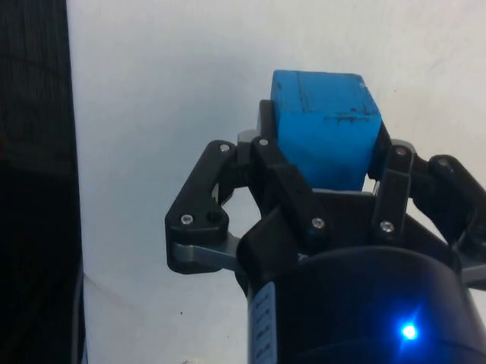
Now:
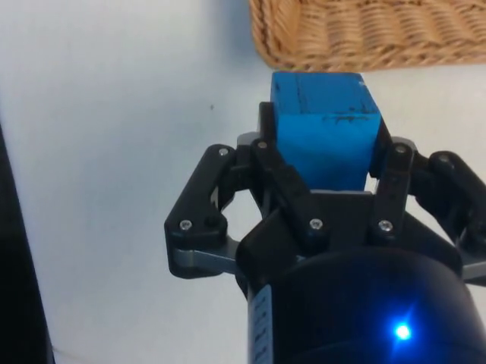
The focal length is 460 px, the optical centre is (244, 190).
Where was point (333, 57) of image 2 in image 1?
out of view
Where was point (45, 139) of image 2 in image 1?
out of view
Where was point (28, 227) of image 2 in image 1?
[77, 95]
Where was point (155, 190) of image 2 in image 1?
[219, 66]
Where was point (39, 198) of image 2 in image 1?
[93, 60]
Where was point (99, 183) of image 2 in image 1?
[160, 48]
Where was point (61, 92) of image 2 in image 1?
out of view
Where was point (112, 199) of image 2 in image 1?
[171, 72]
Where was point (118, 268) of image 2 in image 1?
[166, 160]
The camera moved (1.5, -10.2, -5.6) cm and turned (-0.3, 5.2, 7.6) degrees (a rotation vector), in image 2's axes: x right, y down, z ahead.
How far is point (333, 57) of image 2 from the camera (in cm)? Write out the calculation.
Match in image 1: out of view, so can't triangulate
Depth ≈ 32.3 cm
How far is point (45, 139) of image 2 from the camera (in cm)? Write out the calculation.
Match in image 1: out of view, so can't triangulate
Depth ≈ 41.1 cm
